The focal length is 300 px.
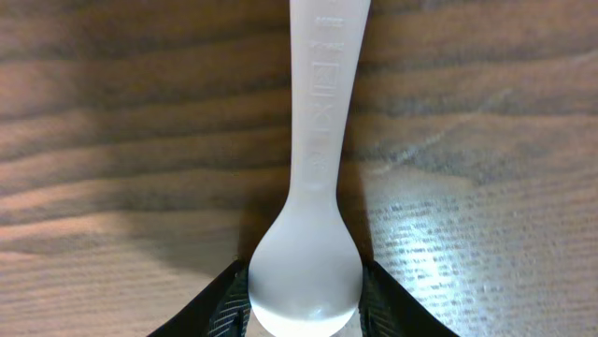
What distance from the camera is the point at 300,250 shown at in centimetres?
8.2

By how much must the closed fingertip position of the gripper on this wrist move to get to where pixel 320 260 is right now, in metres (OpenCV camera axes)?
(0.006, -0.009, -0.013)

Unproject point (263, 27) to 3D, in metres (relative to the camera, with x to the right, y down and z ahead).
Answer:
(-0.008, -0.032, 0.069)

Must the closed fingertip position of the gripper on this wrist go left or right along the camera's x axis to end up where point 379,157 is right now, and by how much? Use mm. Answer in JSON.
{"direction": "right", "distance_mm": 22}

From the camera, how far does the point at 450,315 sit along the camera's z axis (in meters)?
0.10

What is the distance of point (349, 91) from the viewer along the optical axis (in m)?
0.07

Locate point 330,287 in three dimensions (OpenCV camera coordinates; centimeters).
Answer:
(0.8, 3.3, 8.4)

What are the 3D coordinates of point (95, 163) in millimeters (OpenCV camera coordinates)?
(-56, -2, 82)

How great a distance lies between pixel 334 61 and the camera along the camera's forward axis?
0.220 ft

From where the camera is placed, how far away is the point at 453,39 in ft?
0.23

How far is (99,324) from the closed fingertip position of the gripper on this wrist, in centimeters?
7.5

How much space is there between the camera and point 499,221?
87mm

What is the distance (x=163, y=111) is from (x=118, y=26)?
2.1 centimetres

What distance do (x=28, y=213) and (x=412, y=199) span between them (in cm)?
11.2

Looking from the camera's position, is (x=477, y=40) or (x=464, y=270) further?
(x=464, y=270)

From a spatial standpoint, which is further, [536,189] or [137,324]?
[137,324]

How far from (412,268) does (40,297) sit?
0.407ft

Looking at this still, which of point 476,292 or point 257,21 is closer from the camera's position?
point 257,21

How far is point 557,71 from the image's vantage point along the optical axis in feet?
0.23

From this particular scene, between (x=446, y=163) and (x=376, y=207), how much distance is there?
0.072ft

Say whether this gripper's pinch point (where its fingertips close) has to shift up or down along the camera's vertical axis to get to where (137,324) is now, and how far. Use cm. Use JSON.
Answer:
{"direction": "down", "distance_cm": 2.1}

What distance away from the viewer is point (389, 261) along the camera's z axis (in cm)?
9.3

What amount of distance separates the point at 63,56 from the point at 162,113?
2.6 cm

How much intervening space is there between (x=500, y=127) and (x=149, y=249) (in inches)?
4.13

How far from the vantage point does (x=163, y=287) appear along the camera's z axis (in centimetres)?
9.9
